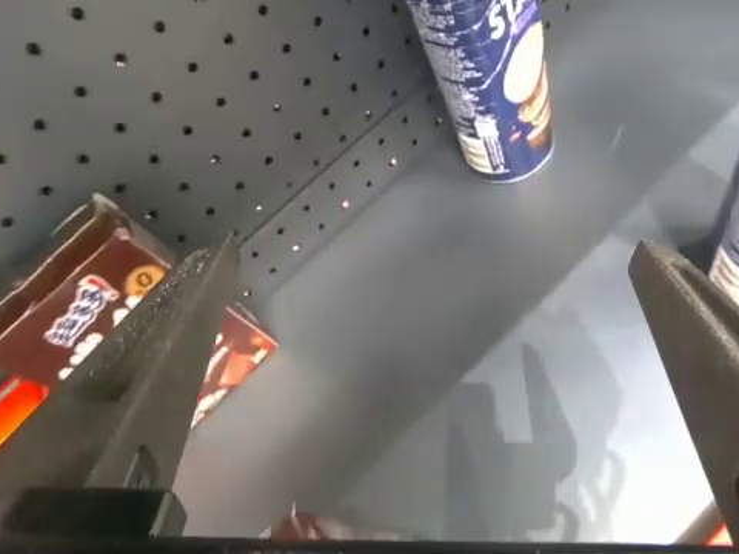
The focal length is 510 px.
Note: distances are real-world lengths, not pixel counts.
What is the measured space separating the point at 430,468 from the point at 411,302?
0.11 meters

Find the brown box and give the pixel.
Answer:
[88, 300]

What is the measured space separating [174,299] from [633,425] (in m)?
0.24

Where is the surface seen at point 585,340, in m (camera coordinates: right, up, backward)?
(0.125, -0.037, -0.285)

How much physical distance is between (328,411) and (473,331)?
10.3 cm

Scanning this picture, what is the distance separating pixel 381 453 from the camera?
0.29 metres

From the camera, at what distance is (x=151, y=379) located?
3.36 inches

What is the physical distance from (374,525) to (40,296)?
201 millimetres

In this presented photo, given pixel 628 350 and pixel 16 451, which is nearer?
pixel 16 451

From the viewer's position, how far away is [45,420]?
0.08m

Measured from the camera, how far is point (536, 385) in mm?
281

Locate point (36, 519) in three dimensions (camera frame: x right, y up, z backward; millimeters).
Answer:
(-41, -30, -63)

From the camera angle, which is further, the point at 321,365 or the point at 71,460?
the point at 321,365

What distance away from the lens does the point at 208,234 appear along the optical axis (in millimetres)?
306

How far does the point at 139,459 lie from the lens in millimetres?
81

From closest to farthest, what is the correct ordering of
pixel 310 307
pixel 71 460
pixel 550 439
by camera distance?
1. pixel 71 460
2. pixel 550 439
3. pixel 310 307

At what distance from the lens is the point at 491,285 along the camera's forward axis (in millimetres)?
326

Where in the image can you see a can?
[484,77]

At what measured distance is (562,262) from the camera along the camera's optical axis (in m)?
0.32
